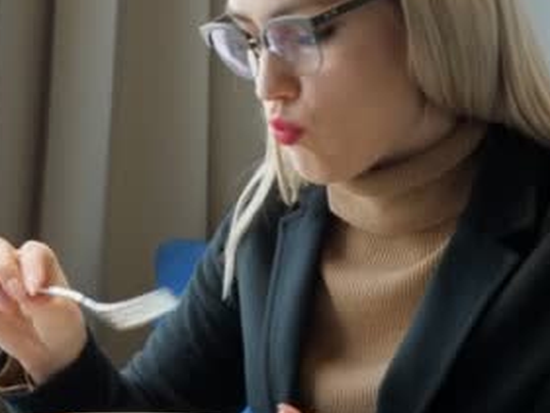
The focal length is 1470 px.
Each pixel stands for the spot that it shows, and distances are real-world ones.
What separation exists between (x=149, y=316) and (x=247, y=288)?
178 mm

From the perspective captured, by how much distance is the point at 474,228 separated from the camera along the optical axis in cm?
119

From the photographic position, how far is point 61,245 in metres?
2.48

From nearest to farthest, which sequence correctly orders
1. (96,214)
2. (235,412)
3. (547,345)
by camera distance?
(547,345)
(235,412)
(96,214)

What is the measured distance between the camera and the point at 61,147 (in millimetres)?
2465

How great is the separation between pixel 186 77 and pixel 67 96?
0.79 ft

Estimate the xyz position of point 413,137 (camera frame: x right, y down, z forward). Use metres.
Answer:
(0.11, -0.06, 1.22)

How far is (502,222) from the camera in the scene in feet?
3.88

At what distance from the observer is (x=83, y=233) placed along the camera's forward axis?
97.5 inches

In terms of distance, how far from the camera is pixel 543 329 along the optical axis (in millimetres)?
1141

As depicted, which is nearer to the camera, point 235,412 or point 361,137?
point 361,137

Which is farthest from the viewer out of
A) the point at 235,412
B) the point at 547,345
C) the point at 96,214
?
the point at 96,214

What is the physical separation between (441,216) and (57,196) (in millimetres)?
1312

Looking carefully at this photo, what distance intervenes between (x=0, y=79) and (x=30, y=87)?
0.07m

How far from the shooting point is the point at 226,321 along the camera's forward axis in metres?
1.43

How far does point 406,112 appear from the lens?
1196 mm

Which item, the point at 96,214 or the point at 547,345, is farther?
the point at 96,214

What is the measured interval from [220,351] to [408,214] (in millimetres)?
269

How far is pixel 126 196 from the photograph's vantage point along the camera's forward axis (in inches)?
103

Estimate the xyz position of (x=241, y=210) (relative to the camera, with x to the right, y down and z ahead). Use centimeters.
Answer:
(-3, 0, 142)

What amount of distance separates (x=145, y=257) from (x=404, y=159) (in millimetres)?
1426

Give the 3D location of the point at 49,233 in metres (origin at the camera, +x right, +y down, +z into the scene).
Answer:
(-0.38, 0.05, 2.48)

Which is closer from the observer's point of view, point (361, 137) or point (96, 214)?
point (361, 137)
